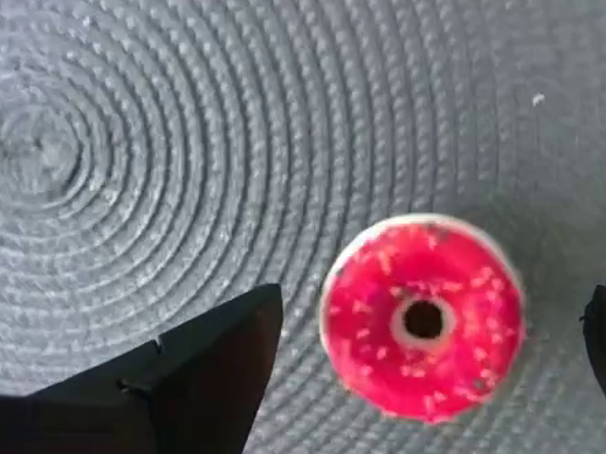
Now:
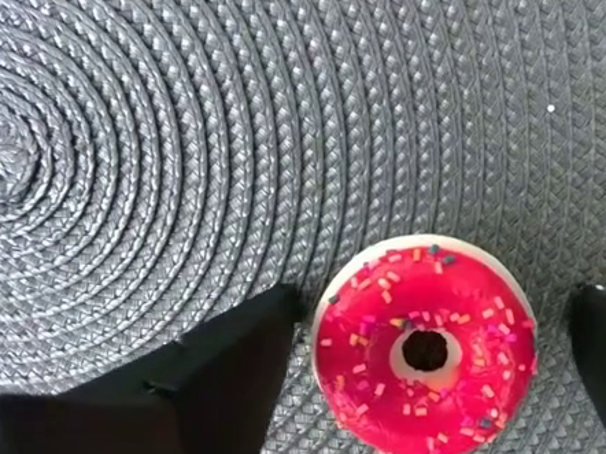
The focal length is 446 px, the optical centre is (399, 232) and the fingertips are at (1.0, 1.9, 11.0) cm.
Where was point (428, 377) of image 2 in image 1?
[426, 344]
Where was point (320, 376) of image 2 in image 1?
[327, 342]
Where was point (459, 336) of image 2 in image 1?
[453, 304]
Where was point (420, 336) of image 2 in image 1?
[421, 308]
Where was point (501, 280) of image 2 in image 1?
[492, 253]
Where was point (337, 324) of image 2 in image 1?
[343, 294]
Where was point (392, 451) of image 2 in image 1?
[393, 410]
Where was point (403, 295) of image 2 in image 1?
[401, 266]
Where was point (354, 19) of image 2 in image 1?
[357, 22]
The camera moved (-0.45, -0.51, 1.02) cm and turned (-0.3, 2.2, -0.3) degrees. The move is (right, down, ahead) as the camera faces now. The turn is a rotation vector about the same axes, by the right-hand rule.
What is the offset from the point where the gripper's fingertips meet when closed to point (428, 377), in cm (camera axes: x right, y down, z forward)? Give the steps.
In image 1: (426, 344)
Lens distortion: small
Corrected for the turn = (426, 344) rotated by (0.3, -2.2, 0.3) degrees = (408, 341)
Parallax in y = 341 - 377 = -36 px
Pixels from centre = 341 - 232 = 109 px
Depth = (focal length × move down - pixels from centre × move ahead) / parallax = (446 × (-0.51) - 109 × 1.02) / (-36) = (-227.46 - 111.18) / (-36) = -338.64 / (-36) = 9.4 cm
Right of the camera = (x - centre x) × depth / focal length = (428 - 399) × 9.4 / 446 = 0.6 cm
Down from the camera = (y - centre y) × depth / focal length = (377 - 232) × 9.4 / 446 = 3.1 cm
From the fingertips = (right, down, depth) - fingertips = (0.6, 3.1, 9.4) - (1.0, 1.9, 11.0) = (-0.4, 1.2, -1.6) cm
If I closed now, would that point be between the fingertips? yes
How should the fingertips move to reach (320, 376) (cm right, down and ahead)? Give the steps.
In image 1: (327, 342)
Lens distortion: small
Corrected for the turn = (327, 342) rotated by (0.3, -2.2, 0.3) degrees = (309, 340)
Parallax in y = 340 - 376 = -36 px
Pixels from centre = 340 - 232 = 108 px
Depth = (focal length × move down - pixels from centre × move ahead) / parallax = (446 × (-0.51) - 108 × 1.02) / (-36) = (-227.46 - 110.16) / (-36) = -337.62 / (-36) = 9.4 cm
Right of the camera = (x - centre x) × depth / focal length = (320 - 399) × 9.4 / 446 = -1.7 cm
Down from the camera = (y - centre y) × depth / focal length = (376 - 232) × 9.4 / 446 = 3.0 cm
From the fingertips = (right, down, depth) - fingertips = (-1.7, 3.0, 9.4) - (1.0, 1.9, 11.0) = (-2.7, 1.1, -1.6) cm
If I closed now, would that point be between the fingertips? maybe
